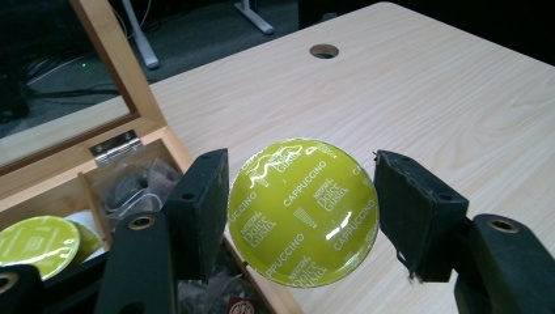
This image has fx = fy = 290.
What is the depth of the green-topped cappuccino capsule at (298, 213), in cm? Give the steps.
True size ≈ 4.5 cm
Opposite edges: (228, 213), (377, 213)
Size in pixels = 377 - 228 = 149 px
Depth = focal length * true size / size in pixels = 290 * 4.5 / 149 = 8.8 cm
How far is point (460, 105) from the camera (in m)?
0.382
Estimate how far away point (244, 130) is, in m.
0.361
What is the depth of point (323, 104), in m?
0.390
